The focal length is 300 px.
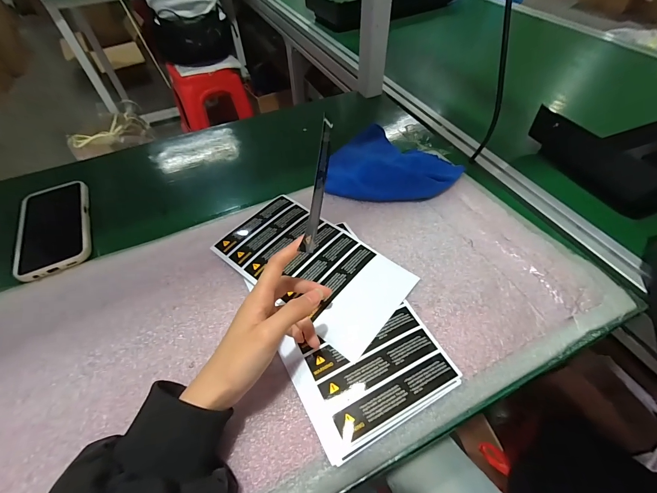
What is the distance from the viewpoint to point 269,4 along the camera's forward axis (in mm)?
1066

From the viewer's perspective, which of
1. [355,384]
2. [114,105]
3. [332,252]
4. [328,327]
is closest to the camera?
[355,384]

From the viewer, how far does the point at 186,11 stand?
48.26 inches

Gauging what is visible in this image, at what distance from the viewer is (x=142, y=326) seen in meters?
0.32

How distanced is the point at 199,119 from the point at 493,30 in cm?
125.3

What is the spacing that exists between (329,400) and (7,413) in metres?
0.28

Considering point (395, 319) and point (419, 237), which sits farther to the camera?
point (419, 237)

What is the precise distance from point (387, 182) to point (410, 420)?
0.985 feet

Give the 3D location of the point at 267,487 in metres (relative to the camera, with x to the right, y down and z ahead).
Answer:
(-0.048, 0.189, 0.237)

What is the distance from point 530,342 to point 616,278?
159 mm

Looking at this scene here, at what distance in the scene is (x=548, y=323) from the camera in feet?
1.05

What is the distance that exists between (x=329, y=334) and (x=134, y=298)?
21.9 centimetres

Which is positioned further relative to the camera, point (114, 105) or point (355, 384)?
point (114, 105)

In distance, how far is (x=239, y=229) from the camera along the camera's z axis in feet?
1.29

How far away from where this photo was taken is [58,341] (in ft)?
1.01

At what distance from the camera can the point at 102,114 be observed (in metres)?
1.61

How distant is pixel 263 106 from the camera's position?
1.59 meters

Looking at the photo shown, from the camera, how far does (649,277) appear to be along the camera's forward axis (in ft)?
1.15

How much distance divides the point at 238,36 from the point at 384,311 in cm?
176.0

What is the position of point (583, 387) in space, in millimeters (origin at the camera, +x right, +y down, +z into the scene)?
(601, 332, 711)

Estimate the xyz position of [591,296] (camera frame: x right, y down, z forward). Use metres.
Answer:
(0.289, 0.055, 0.332)

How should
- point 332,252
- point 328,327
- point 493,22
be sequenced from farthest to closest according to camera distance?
1. point 493,22
2. point 332,252
3. point 328,327

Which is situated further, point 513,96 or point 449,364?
point 513,96
